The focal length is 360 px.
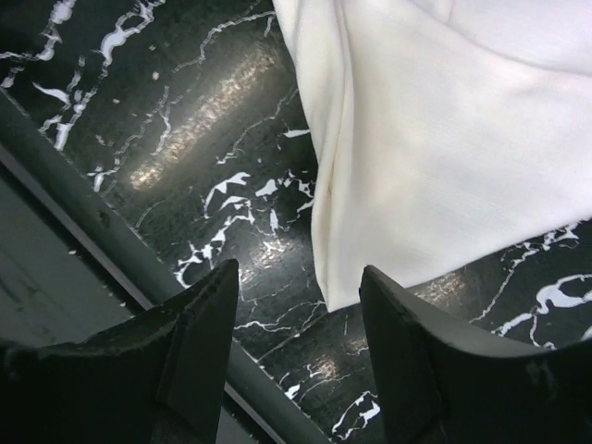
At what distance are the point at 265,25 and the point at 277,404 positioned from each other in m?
0.247

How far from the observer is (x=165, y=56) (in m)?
0.210

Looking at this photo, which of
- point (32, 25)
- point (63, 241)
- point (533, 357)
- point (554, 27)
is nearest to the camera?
point (533, 357)

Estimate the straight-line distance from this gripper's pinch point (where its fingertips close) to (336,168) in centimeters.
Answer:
6.5

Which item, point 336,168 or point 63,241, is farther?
point 63,241

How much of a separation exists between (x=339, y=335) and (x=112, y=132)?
0.194m

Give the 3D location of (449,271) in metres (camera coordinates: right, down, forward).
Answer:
(0.083, 0.025, 0.200)

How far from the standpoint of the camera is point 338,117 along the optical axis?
18.1 cm

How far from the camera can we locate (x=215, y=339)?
11.3cm

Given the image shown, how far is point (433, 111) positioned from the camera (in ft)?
0.633

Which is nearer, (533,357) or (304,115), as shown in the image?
(533,357)

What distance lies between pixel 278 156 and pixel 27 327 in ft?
0.728

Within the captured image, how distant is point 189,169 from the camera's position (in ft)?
0.734

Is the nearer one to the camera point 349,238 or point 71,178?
point 349,238

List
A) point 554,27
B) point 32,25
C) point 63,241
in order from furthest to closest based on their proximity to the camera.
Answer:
point 63,241
point 32,25
point 554,27

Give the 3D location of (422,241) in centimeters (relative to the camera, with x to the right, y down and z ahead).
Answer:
(6.7, 0.9, 19.7)

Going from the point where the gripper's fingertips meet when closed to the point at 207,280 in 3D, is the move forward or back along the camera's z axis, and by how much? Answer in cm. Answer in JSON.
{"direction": "back", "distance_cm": 2.7}

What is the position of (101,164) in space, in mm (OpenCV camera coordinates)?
(-126, -39, 229)

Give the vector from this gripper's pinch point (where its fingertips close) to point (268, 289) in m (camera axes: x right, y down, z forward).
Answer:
(-0.019, 0.022, 0.088)

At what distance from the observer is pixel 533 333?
226mm

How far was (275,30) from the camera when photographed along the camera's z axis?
0.657 feet

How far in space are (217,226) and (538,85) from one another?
19.6cm

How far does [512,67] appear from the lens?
0.609 ft

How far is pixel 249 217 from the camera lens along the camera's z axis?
227 millimetres

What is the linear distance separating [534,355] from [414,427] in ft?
0.162

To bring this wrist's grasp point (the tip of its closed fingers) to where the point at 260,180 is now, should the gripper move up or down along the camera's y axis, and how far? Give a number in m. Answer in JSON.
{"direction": "up", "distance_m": 0.047}

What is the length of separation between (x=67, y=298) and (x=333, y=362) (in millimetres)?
191
